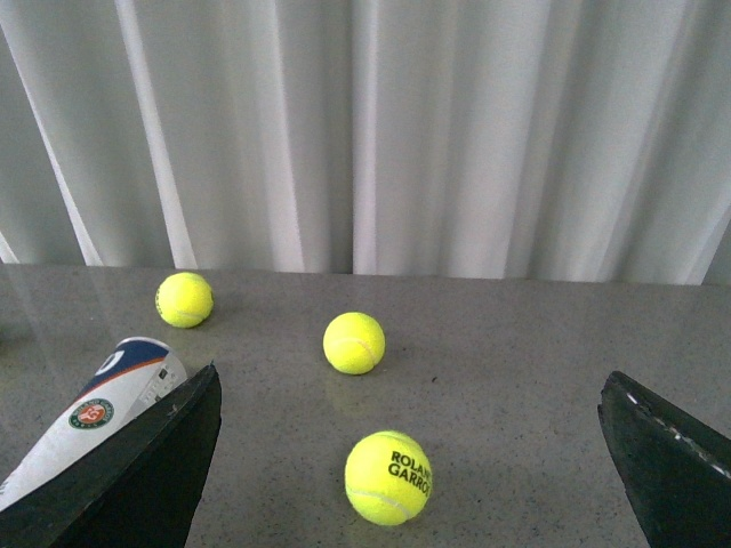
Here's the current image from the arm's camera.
In this picture, how far from the camera is point (284, 126)? In centimetres, please. Answer: 58.3 cm
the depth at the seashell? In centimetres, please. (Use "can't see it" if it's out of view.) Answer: can't see it
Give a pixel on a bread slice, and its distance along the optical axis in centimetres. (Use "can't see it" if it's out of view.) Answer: can't see it
Which has the lower depth value, point (511, 228) or point (619, 384)? Answer: Point (619, 384)
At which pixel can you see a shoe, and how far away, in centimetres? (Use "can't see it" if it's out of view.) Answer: can't see it
Which is at a greater distance from the camera, point (53, 391) or the can? (Use "can't see it" if it's out of view.) Answer: Point (53, 391)
